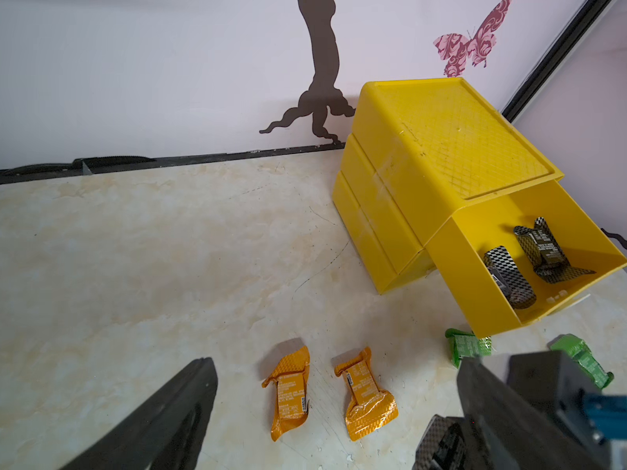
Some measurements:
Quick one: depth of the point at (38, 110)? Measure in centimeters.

42.2 centimeters

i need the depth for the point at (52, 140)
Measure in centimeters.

45.8 centimeters

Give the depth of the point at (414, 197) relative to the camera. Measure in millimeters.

288 millimeters

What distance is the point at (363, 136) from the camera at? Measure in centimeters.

35.4 centimeters

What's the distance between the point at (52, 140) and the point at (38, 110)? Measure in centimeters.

4.9 centimeters

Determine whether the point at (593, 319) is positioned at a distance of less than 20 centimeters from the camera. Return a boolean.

false

